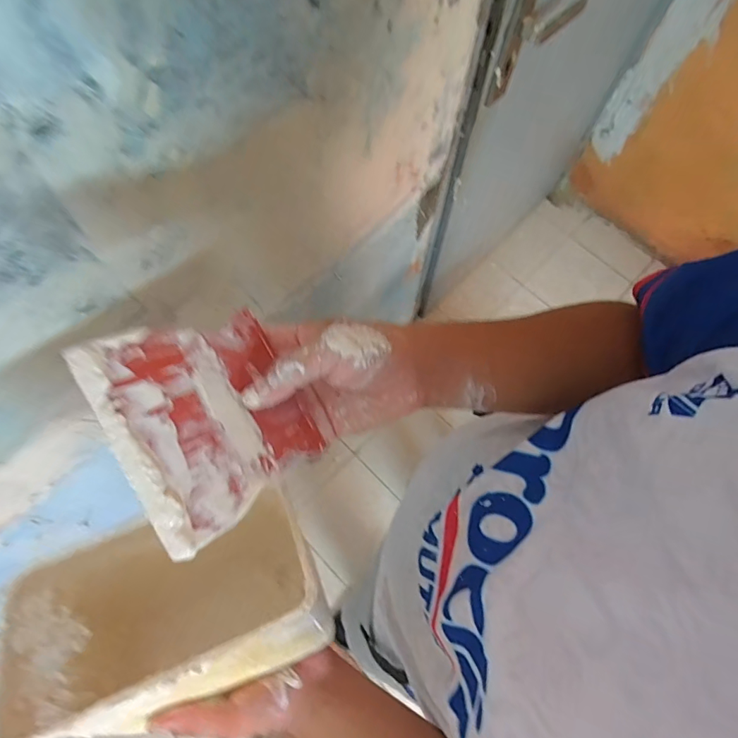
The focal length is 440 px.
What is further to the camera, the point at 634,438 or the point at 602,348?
the point at 602,348

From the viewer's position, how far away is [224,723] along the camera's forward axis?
333mm

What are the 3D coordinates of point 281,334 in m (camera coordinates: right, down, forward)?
(-0.060, -0.023, 0.300)

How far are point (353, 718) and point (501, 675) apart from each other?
0.643 ft

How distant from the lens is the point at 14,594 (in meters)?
0.299

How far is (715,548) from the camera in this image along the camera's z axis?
0.558 ft

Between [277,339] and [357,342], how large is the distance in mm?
64

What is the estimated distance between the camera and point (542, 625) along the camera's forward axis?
22.3 cm

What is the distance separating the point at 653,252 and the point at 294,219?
1.770 meters

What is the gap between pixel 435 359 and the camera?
311 mm

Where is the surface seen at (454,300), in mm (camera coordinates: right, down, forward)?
(331, -268, 1723)

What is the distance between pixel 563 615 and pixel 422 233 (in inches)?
38.89

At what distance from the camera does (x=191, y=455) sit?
24.8cm

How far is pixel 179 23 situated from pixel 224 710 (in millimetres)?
533

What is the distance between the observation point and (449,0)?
565 millimetres

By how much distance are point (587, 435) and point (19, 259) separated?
1.559 feet

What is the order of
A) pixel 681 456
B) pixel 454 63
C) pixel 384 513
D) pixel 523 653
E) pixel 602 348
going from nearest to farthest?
pixel 681 456, pixel 523 653, pixel 602 348, pixel 454 63, pixel 384 513

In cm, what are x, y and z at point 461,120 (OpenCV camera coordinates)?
(17.1, -46.0, 81.8)

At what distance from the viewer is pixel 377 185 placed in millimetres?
796

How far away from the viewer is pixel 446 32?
610 mm

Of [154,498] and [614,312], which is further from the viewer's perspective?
[614,312]

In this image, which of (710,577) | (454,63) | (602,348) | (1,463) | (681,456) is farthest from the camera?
(454,63)

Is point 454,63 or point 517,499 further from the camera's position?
point 454,63
